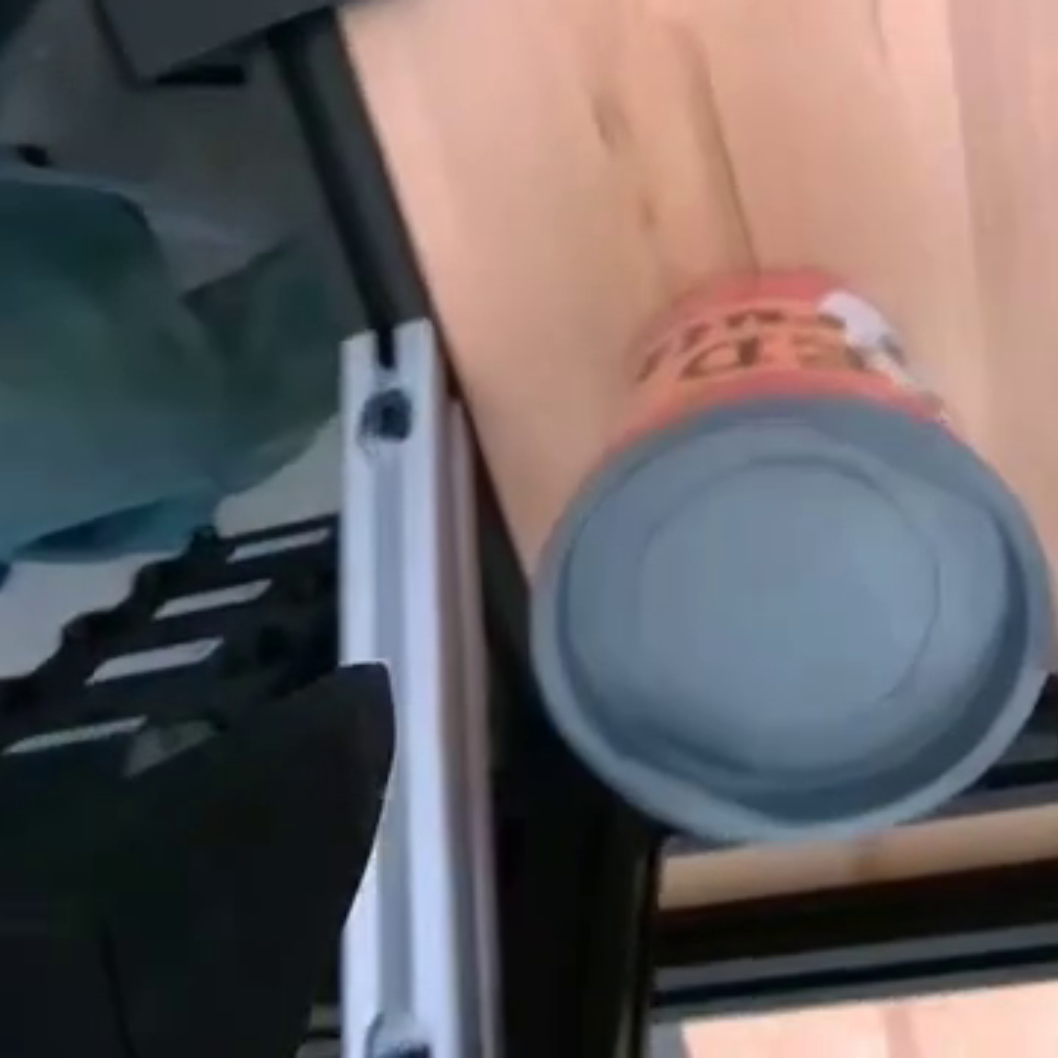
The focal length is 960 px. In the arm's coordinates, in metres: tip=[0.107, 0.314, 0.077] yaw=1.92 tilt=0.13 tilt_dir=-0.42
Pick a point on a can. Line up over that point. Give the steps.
Can: at (797, 627)
Where the gripper would land: (743, 674)
Offset right in the image ≈ 0.006 m
Offset up in the image ≈ 0.006 m
Image right, in the arm's axes = (cos(yaw), sin(yaw)) = (cos(1.92), sin(1.92)) = (-0.342, 0.940)
Image up, in the arm's axes = (-sin(yaw), cos(yaw)) = (-0.940, -0.342)
Move = offset right × image right + offset up × image up = 0.006 × (-0.342, 0.940) + 0.006 × (-0.940, -0.342) = (-0.008, 0.004) m
Target = tip + move = (0.107, 0.314) + (-0.008, 0.004) = (0.099, 0.318) m
Length of the move = √((-0.008)² + 0.004²) = 0.009 m
Lined up already (within 0.02 m)? 0.009 < 0.02, so yes
